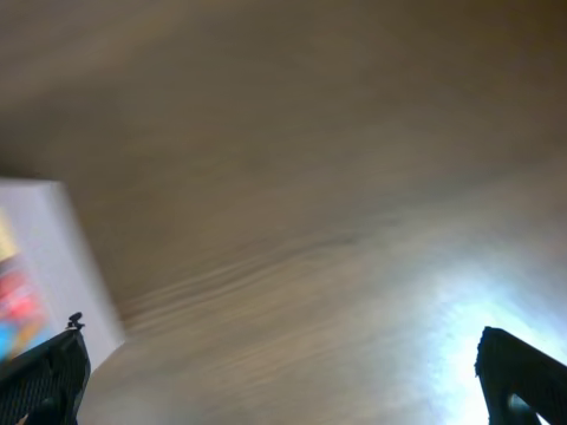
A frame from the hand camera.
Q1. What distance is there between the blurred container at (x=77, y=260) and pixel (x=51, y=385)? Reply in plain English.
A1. Best guess: 35 centimetres.

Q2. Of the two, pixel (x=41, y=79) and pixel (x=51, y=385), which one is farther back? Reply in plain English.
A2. Pixel (x=41, y=79) is the farther one.

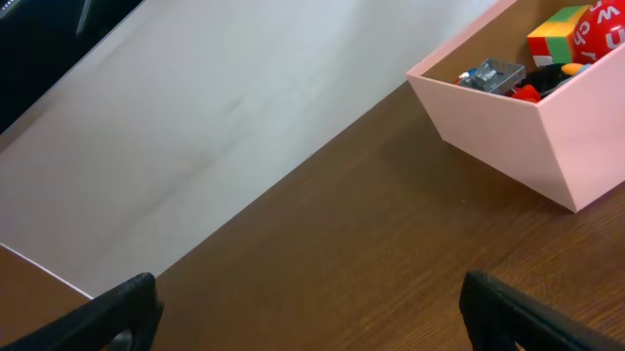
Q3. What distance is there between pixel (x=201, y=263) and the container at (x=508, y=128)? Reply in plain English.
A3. Best guess: 55 centimetres.

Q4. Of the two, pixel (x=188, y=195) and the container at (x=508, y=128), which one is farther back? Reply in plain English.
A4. Pixel (x=188, y=195) is the farther one.

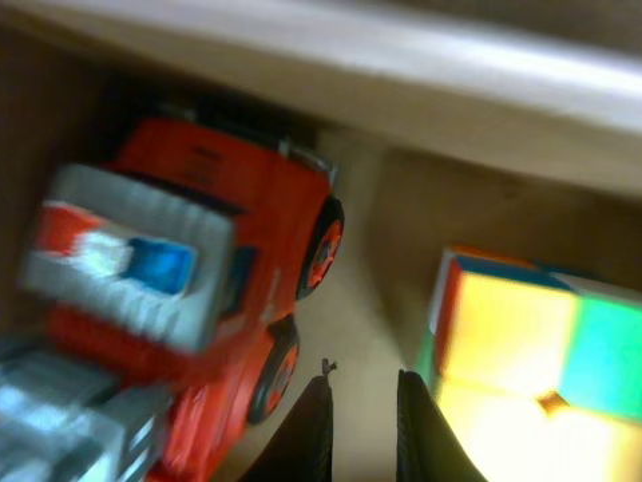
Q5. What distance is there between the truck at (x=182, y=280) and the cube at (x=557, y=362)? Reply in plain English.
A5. Best guess: 8 centimetres.

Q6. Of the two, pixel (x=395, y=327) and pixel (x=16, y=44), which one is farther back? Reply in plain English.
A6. Pixel (x=395, y=327) is the farther one.

